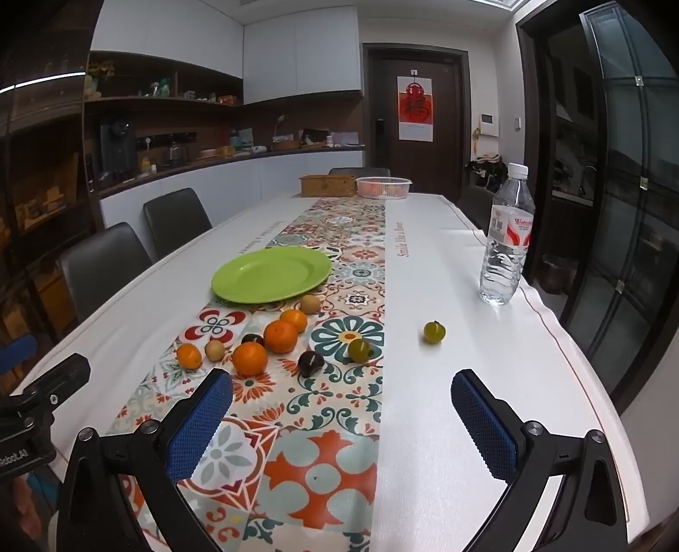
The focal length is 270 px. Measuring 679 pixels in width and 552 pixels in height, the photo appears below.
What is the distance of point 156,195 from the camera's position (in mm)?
1041

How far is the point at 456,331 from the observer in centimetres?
33.0

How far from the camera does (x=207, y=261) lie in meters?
0.587

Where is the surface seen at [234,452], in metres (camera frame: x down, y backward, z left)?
(0.155, -0.185, 0.094)

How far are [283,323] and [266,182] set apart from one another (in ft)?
6.988

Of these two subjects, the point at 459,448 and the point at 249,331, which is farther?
the point at 249,331

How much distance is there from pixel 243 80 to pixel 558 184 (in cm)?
282.9

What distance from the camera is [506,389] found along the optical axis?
0.231 m

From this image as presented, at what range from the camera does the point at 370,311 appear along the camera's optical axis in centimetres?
37.8

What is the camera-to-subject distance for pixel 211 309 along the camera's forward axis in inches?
15.50

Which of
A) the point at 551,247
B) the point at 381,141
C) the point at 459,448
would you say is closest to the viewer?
the point at 459,448

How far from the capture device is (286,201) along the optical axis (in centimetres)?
117.7

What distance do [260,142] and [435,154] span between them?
1.682 m

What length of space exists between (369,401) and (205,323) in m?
0.268

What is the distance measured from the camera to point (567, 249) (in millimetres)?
1662

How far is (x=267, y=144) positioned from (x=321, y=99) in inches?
26.09

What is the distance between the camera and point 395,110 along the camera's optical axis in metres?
2.152

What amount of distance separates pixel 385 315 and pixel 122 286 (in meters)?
0.941

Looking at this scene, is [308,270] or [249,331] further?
[308,270]

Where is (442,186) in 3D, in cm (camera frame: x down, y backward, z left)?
(-89.3, -239.8, -101.4)

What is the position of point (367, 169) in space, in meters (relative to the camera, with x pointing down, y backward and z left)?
(-0.625, -1.463, -0.161)

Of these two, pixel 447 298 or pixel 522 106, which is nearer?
pixel 447 298

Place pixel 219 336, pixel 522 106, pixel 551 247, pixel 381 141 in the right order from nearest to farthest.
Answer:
pixel 219 336
pixel 522 106
pixel 551 247
pixel 381 141
